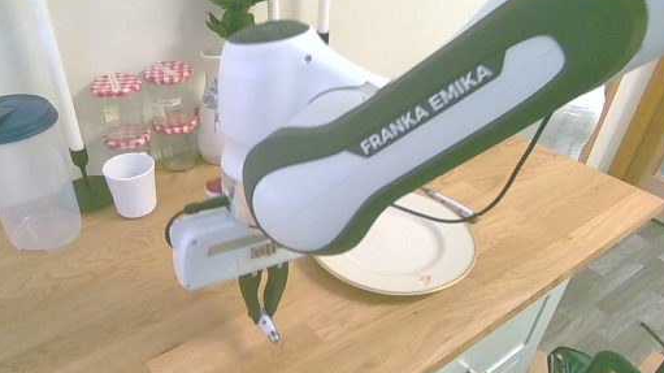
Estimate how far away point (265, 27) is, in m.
0.391
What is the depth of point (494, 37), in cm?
25.1
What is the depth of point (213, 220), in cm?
48.8
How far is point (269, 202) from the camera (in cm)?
33.9
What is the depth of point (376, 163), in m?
0.303
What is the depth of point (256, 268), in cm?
55.3
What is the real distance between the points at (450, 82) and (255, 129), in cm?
18.8
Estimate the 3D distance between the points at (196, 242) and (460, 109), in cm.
28.7
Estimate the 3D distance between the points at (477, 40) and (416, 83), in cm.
3.6
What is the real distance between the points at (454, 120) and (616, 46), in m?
0.077
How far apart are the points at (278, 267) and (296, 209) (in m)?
0.243
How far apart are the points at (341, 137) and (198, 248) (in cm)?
23.3
